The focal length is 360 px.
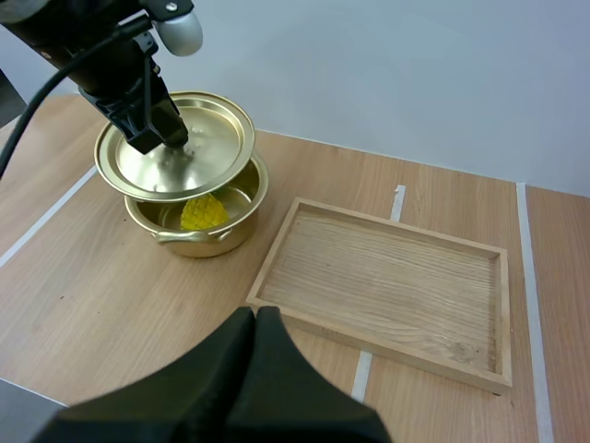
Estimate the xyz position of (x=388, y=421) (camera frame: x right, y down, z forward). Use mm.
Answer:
(83, 178, 321)

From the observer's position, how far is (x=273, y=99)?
545 mm

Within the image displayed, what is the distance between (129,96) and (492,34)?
37.9cm

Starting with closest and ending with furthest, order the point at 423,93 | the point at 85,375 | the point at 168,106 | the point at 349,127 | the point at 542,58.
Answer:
the point at 168,106
the point at 85,375
the point at 542,58
the point at 423,93
the point at 349,127

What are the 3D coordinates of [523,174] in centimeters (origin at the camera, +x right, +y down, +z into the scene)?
(32.2, -7.1, 50.4)

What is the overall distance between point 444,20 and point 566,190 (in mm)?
300

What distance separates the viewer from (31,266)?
430mm

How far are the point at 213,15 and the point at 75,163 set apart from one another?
306 millimetres

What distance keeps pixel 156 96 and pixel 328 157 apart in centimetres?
30.4

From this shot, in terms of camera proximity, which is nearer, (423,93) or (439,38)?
(439,38)

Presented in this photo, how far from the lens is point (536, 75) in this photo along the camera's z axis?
404mm

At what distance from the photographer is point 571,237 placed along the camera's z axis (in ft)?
1.482

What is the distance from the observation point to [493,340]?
359 millimetres

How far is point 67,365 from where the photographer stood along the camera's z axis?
0.355 meters

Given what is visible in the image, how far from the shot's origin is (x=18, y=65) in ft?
2.178

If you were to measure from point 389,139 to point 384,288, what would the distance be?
24.3cm

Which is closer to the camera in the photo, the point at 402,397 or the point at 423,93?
the point at 402,397

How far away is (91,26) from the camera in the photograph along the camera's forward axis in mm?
232

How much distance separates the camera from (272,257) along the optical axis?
40.7 centimetres

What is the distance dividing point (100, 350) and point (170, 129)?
23.6cm

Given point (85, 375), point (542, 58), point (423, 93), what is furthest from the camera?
point (423, 93)

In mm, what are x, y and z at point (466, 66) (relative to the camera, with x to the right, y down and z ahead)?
(201, -188, 421)
